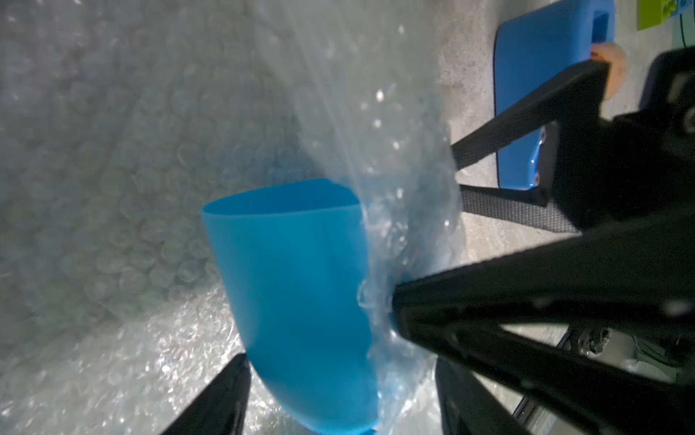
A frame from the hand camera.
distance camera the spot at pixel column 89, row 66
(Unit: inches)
3.5
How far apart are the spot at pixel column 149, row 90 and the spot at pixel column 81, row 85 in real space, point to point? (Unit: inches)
0.8
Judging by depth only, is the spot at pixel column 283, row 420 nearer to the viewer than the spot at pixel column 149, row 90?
No.
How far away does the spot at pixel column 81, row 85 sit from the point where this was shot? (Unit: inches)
3.5
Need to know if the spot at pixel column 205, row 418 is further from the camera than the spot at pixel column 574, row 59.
No.
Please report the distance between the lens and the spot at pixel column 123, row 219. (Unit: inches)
4.0
